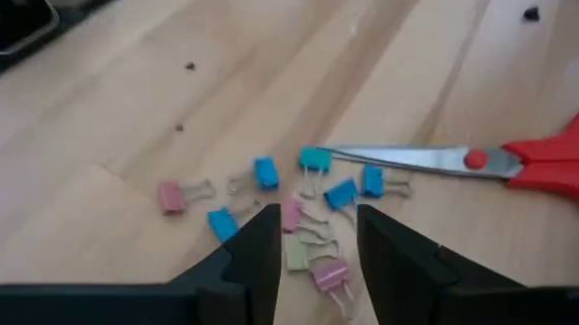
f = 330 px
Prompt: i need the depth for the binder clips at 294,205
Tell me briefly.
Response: The z-distance from the camera to the binder clips at 294,205 is 0.15 m.

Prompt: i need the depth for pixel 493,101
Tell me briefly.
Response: The z-distance from the camera to pixel 493,101 is 0.19 m.

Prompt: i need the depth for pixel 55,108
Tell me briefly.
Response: The z-distance from the camera to pixel 55,108 is 0.18 m.

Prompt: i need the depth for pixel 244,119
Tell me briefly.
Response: The z-distance from the camera to pixel 244,119 is 0.18 m.

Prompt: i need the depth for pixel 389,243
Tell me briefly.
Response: The z-distance from the camera to pixel 389,243 is 0.08 m.

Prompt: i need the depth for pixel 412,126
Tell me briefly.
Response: The z-distance from the camera to pixel 412,126 is 0.18 m.

